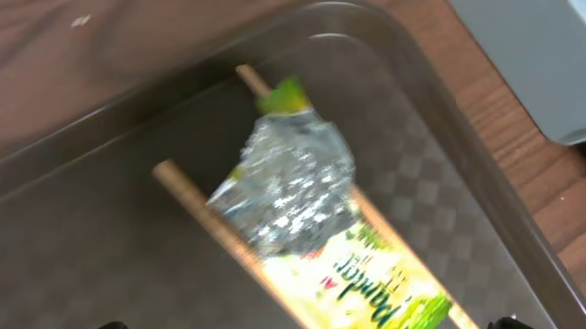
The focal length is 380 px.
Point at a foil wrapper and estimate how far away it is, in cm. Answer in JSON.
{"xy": [281, 199], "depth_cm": 16.6}
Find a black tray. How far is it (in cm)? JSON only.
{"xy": [76, 252], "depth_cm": 19.2}
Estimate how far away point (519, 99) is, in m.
0.223
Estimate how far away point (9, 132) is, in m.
0.197
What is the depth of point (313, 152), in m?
0.155
